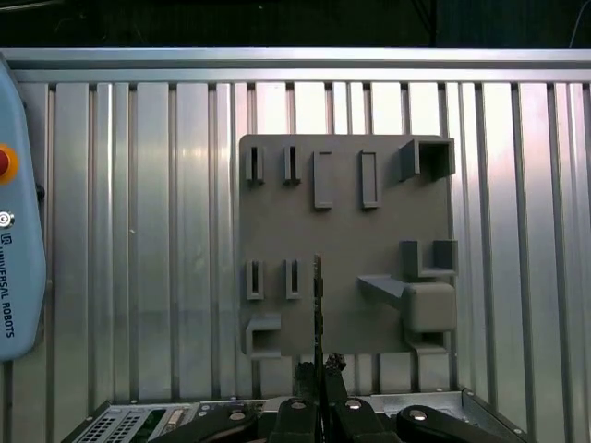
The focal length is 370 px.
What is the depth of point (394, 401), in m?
0.353
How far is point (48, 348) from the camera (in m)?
0.349
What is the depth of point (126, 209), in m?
0.357
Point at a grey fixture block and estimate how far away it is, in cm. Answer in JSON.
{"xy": [441, 265], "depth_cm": 34.4}
